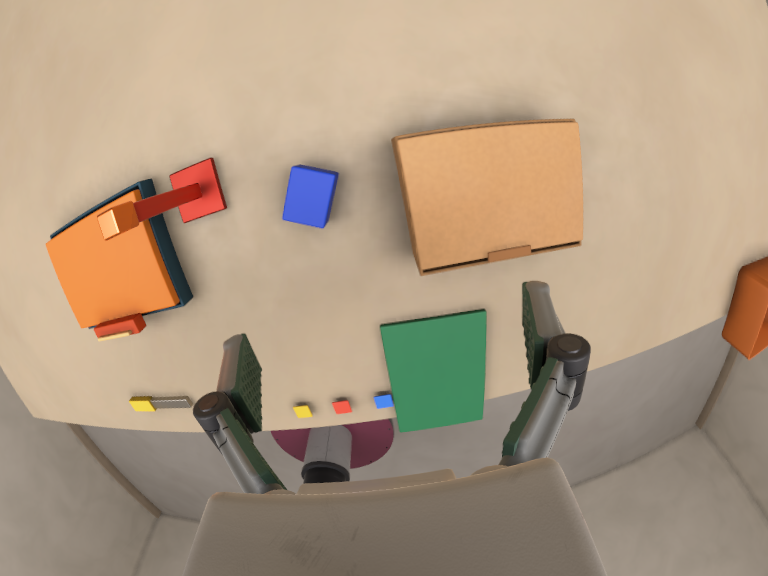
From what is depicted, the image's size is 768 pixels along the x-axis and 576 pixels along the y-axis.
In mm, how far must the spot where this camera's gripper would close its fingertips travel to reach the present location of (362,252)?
177

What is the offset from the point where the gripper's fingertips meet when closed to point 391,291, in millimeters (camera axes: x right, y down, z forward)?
(8, -17, 186)

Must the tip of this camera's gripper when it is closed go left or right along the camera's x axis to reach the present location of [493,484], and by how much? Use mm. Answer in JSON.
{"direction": "right", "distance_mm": 20}

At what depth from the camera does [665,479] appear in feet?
5.07

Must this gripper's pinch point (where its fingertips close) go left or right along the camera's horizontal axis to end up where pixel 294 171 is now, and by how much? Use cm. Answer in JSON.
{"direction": "left", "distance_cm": 7.7}

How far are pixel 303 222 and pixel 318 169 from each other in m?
0.05

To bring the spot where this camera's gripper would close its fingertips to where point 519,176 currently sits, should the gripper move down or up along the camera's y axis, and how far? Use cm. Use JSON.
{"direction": "up", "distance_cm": 10.8}

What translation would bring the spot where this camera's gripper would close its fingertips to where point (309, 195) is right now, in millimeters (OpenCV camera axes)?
(-65, -101, 113)

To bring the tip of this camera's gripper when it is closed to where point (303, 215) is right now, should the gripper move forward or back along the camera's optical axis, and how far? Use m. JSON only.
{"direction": "forward", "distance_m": 0.120}

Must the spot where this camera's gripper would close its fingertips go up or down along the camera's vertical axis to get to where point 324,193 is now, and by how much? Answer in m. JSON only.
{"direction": "up", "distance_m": 0.102}

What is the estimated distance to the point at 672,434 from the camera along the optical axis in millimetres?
1778

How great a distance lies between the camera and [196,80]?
0.792 feet

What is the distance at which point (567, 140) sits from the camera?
217mm

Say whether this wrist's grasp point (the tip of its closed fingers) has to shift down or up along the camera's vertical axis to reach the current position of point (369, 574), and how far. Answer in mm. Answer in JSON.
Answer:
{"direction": "down", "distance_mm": 25}

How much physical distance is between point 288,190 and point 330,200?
3.8cm

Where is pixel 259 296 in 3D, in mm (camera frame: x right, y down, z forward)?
(-138, 9, 342)

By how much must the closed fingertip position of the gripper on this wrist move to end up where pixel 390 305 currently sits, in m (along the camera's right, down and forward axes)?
(0.007, -0.002, 0.193)

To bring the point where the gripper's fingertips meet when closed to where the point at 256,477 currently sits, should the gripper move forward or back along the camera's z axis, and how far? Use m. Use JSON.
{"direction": "back", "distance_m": 0.081}

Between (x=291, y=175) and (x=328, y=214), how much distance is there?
1.98 inches

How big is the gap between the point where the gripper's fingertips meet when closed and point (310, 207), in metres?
0.16
